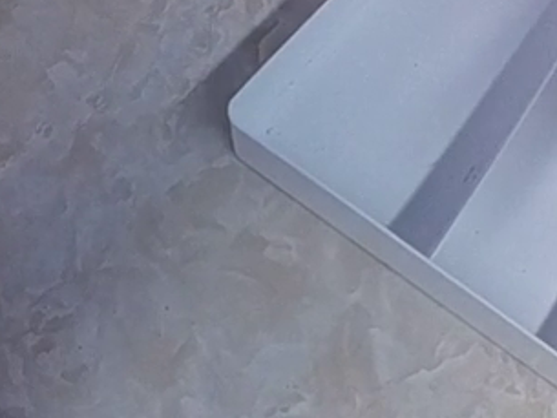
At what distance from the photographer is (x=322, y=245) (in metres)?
0.28

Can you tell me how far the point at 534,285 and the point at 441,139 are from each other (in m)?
0.08

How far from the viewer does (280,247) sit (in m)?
0.28

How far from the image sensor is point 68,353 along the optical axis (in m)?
0.26

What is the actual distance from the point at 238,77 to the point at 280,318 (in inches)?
4.63

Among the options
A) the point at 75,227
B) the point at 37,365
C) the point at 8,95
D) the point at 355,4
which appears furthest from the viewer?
the point at 355,4

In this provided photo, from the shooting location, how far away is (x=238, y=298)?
0.27 meters

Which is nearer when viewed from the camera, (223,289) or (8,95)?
(223,289)

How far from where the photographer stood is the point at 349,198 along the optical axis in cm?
28.9

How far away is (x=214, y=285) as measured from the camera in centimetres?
27.5

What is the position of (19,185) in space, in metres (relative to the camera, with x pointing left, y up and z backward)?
(0.122, 0.011, -0.287)

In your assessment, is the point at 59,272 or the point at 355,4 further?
the point at 355,4

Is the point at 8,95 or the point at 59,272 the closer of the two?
the point at 59,272

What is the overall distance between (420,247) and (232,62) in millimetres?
127

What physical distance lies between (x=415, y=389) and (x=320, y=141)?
0.12m

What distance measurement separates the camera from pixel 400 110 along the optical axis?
0.30 metres

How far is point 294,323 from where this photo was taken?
0.27 m

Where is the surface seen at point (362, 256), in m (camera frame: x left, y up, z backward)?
(-0.037, -0.021, -0.281)

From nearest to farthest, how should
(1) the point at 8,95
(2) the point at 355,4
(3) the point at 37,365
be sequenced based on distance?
(3) the point at 37,365 → (1) the point at 8,95 → (2) the point at 355,4

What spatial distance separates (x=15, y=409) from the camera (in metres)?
0.25

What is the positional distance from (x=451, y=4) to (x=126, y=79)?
6.87 inches

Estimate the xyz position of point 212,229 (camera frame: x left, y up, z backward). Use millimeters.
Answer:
(29, -9, -283)

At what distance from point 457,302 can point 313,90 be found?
0.12m
